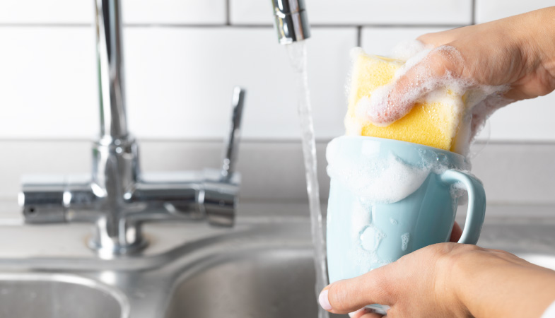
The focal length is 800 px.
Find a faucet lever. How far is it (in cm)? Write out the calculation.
Position in the image: (232, 134)
Opposite edges: (226, 179), (240, 87)
Size in pixels = sqrt((240 - 226)^2 + (179 - 87)^2) = 93 px
True size: about 9.2 cm
Distance from the camera = focal length * true size / size in pixels = 800 * 9.2 / 93 = 79.1 cm
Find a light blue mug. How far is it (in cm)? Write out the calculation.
Position in the image: (393, 201)
Opposite edges: (328, 220), (476, 179)
Size in pixels = sqrt((476 - 328)^2 + (220 - 179)^2) = 154 px
True size: about 10.4 cm
Distance from the camera = focal length * true size / size in pixels = 800 * 10.4 / 154 = 54.0 cm
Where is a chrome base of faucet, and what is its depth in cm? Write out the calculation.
Position in the image: (127, 198)
Opposite edges: (21, 201), (237, 196)
Size in pixels = sqrt((237 - 21)^2 + (201 - 196)^2) = 216 px
True size: about 20.6 cm
Distance from the camera = focal length * true size / size in pixels = 800 * 20.6 / 216 = 76.3 cm
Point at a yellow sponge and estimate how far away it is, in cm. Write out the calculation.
Position in the image: (414, 122)
Opposite edges: (351, 81), (455, 135)
Size in pixels = sqrt((455 - 351)^2 + (135 - 81)^2) = 117 px
True size: about 7.9 cm
Distance from the camera = focal length * true size / size in pixels = 800 * 7.9 / 117 = 54.0 cm
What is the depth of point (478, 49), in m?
0.57
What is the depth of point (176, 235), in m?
0.83
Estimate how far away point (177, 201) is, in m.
0.76
